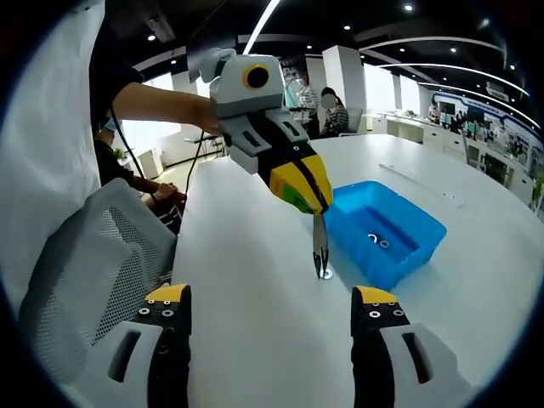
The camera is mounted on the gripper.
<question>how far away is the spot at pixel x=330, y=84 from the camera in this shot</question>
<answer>3.552 m.</answer>
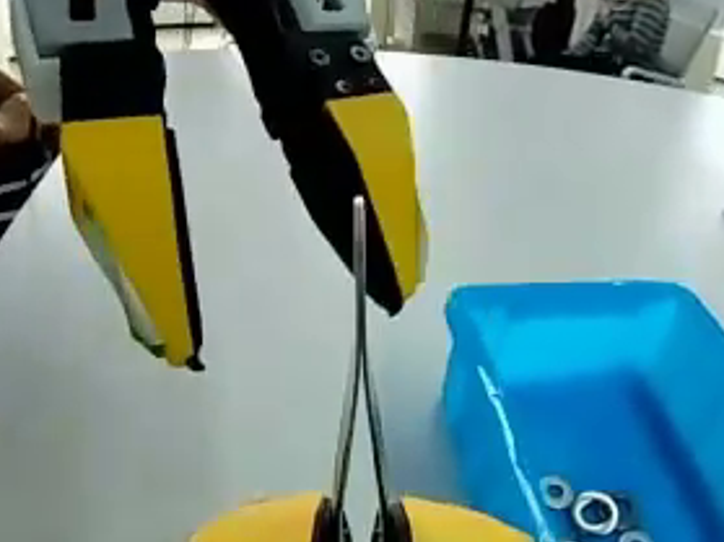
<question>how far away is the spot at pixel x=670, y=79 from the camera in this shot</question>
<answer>1.889 m.</answer>
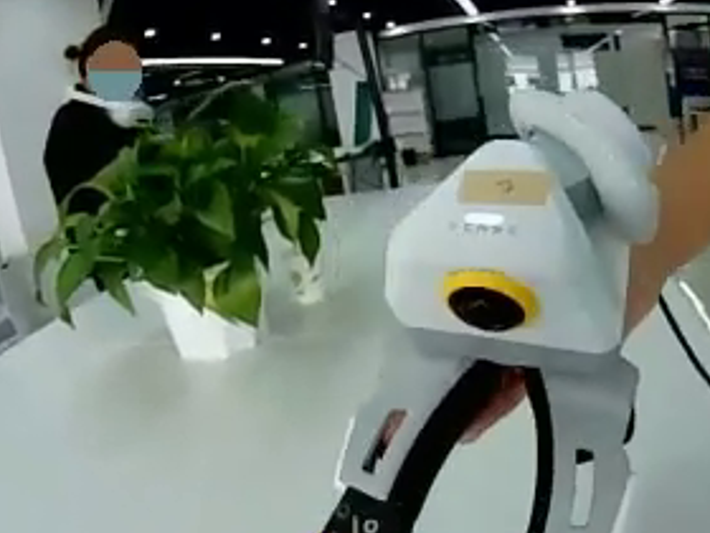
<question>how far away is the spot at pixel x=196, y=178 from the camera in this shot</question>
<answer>0.566 m.</answer>
